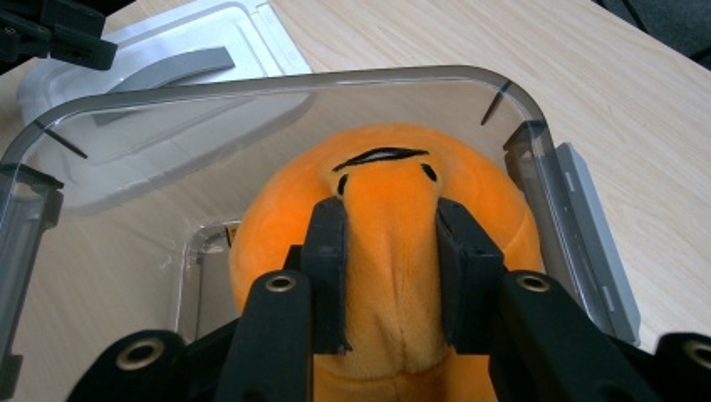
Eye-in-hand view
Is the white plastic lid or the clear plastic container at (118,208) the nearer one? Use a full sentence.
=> Checking the white plastic lid against the clear plastic container at (118,208), the one with less depth is the clear plastic container.
